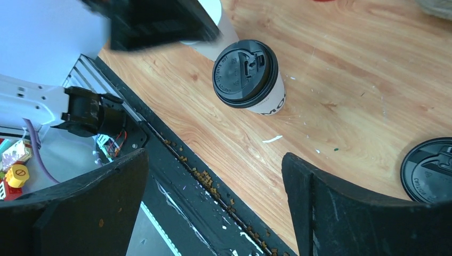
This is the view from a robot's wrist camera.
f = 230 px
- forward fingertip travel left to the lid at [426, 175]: 0.05 m.
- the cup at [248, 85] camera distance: 0.27 m.
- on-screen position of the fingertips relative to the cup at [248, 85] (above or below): Below.
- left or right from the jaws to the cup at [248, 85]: Right.
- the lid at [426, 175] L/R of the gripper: Right.
